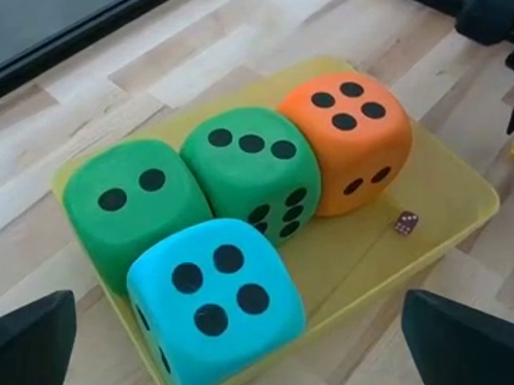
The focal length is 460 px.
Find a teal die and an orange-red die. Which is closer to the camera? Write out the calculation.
Teal die: pixel (217, 306), depth ≈ 23.4 cm
Orange-red die: pixel (345, 110), depth ≈ 31.7 cm
Compare the depths: 23.4 < 31.7
Closer to the camera: teal die
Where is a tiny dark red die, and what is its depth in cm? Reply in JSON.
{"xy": [409, 220], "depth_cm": 35.5}
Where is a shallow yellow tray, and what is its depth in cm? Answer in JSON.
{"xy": [352, 260], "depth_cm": 34.7}
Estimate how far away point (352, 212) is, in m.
0.369
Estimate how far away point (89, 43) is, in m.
0.487
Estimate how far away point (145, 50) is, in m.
0.484
